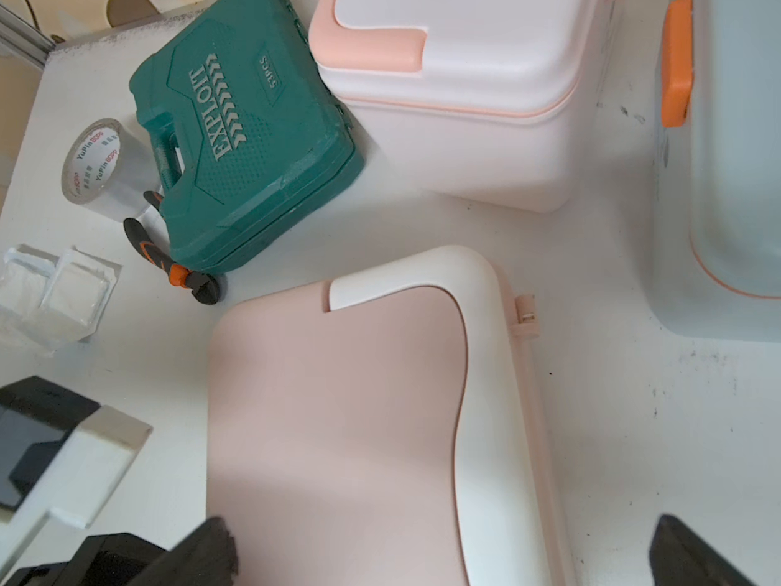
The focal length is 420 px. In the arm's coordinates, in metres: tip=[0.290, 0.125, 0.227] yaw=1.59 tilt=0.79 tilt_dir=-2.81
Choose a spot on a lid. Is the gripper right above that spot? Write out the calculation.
Lid: at (447, 23)
Going straight down, the gripper lands at: (493, 498)
Offset right in the picture ≈ -0.013 m
Offset up in the picture ≈ 0.211 m
Picture right, in the arm's axes = (cos(yaw), sin(yaw)) = (cos(1.59), sin(1.59)) = (-0.019, 1.000)
Picture up, in the arm's axes = (-sin(yaw), cos(yaw)) = (-1.000, -0.019)
Move = offset right × picture right + offset up × picture up = -0.013 × (-0.019, 1.000) + 0.211 × (-1.000, -0.019) = (-0.211, -0.017) m
New position = tip + move = (0.290, 0.125) + (-0.211, -0.017) = (0.079, 0.108) m
Length of the move = √((-0.211)² + (-0.017)²) = 0.212 m
Lined up (within 0.02 m)? 0.212 ≥ 0.02, so no
